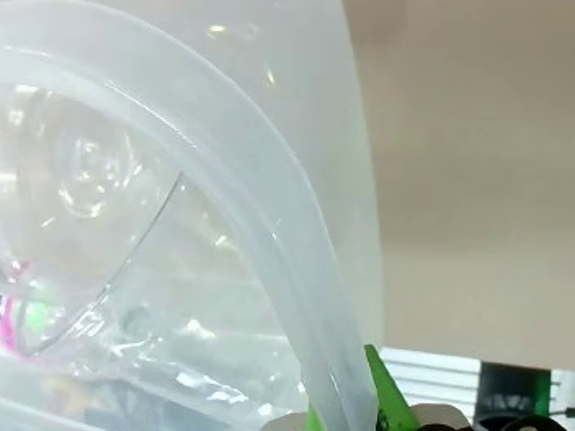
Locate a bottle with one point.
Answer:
(62,182)

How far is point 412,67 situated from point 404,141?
1.68 inches

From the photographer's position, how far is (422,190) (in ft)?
1.047

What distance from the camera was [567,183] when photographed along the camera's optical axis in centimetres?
28.6

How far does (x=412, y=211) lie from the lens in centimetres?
33.1

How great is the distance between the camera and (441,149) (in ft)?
0.985

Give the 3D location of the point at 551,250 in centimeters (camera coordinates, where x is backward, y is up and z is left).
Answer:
(-31.5, -1.9, -15.0)

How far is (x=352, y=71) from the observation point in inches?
11.23

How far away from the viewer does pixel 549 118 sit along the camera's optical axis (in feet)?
0.878

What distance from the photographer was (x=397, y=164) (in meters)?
0.314

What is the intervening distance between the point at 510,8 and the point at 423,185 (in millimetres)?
110

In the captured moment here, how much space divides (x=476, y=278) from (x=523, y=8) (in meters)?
0.170

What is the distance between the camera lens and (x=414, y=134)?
0.300 metres

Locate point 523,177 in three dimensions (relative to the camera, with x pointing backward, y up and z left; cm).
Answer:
(-29.2, 2.1, -12.3)
